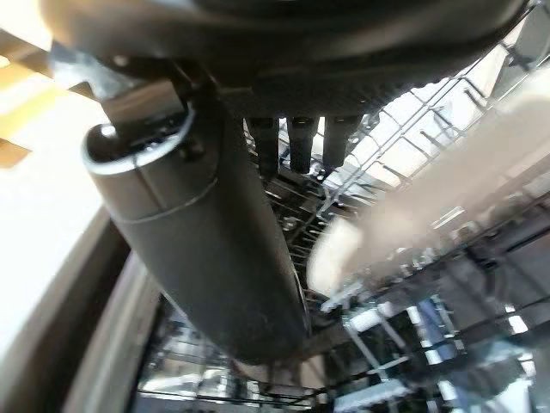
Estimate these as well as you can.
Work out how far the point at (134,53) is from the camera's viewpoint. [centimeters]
Approximately 4.5 cm
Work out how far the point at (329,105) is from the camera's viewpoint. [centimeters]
Approximately 6.9 cm
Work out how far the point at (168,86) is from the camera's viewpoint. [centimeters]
Approximately 4.8 cm
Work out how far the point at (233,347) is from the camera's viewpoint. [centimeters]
Approximately 10.0 cm
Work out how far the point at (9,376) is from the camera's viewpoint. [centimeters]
Approximately 7.4 cm
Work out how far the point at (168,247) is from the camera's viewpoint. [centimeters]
Approximately 6.1 cm
